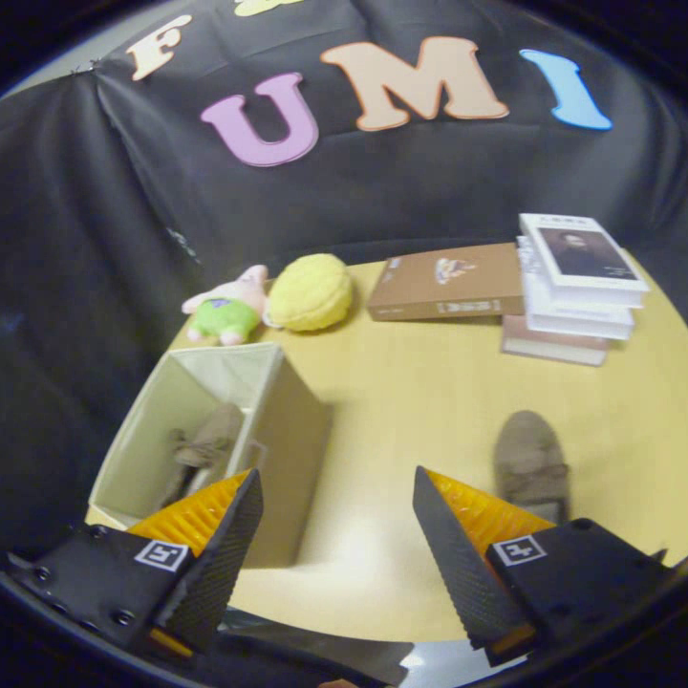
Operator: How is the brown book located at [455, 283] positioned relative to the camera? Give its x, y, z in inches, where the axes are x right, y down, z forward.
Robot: (7.4, -5.5, 19.4)
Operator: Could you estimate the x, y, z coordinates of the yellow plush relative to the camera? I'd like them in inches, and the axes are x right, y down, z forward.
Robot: (-2.2, -5.2, 21.1)
